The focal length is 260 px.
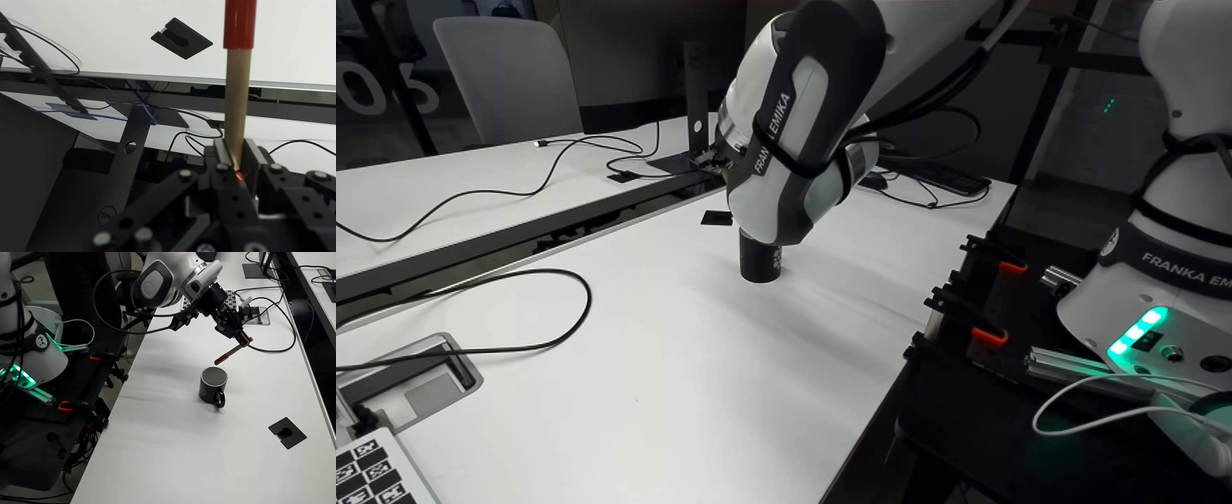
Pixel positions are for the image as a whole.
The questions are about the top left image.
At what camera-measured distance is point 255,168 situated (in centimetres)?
13.5

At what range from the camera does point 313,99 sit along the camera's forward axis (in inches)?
22.00

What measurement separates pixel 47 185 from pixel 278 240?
1679 millimetres

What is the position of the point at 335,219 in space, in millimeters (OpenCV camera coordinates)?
(56, 32, 83)

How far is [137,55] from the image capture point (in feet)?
1.70

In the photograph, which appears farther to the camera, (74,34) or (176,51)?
(74,34)

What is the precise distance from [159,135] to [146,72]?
545 millimetres

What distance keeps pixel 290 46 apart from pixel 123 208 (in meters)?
0.59

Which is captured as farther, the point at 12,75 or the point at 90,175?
the point at 12,75

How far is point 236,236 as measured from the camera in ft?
0.25

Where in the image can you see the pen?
(236, 80)

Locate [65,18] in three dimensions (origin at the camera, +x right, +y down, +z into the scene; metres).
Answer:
(-0.178, -0.189, 0.464)

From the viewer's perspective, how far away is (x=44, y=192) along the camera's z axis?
154.8 centimetres

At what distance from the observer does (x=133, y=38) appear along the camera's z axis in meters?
0.47

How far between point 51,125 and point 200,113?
1110 millimetres

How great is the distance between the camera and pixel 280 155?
915 mm

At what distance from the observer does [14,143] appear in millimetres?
1364

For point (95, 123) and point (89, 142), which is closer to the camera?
point (95, 123)
